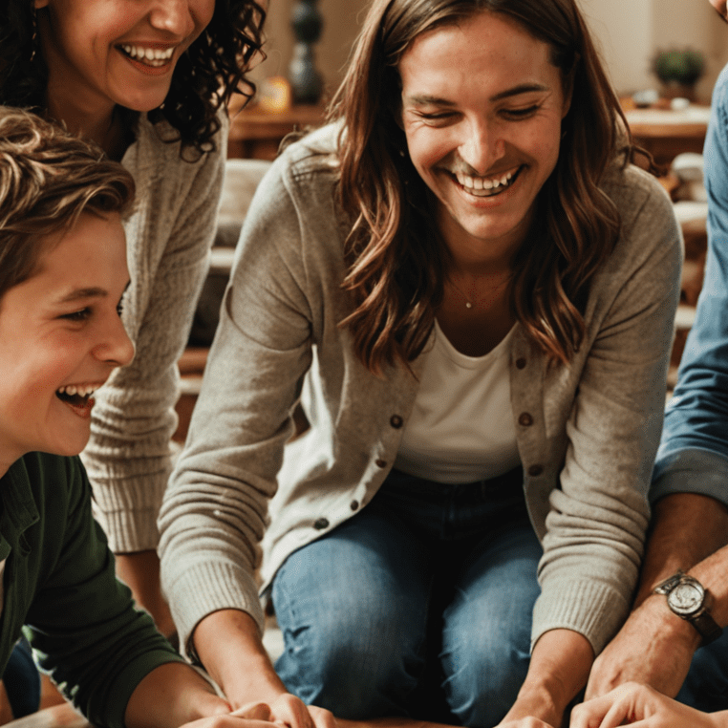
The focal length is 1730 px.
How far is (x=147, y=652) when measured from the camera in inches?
63.5

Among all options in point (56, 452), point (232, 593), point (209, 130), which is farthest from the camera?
point (209, 130)

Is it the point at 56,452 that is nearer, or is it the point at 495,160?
the point at 56,452

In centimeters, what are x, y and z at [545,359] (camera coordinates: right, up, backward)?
(20, 0, -194)

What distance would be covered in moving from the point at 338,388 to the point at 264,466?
15 centimetres

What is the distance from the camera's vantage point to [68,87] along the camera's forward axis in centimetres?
205

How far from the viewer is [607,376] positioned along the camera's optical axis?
1914mm

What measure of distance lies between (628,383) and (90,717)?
0.68m

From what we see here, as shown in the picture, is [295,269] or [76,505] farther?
[295,269]

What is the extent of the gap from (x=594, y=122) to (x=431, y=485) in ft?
1.58

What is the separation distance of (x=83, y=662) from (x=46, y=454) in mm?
212

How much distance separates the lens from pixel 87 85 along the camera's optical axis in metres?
2.05

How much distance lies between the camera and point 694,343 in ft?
7.07

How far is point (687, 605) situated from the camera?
1.71 meters

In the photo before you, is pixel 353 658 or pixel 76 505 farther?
pixel 353 658

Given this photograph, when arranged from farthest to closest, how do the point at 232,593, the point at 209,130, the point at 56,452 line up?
the point at 209,130
the point at 232,593
the point at 56,452

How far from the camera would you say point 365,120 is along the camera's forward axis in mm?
1887

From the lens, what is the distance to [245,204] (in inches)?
182

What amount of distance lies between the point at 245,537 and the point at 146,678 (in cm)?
31

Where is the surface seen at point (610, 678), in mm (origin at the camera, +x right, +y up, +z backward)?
(233, -298, -1637)

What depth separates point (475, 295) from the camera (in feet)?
6.60

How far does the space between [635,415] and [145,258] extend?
657 millimetres

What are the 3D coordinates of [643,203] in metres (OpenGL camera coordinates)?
(0.32, 0.18, -1.96)
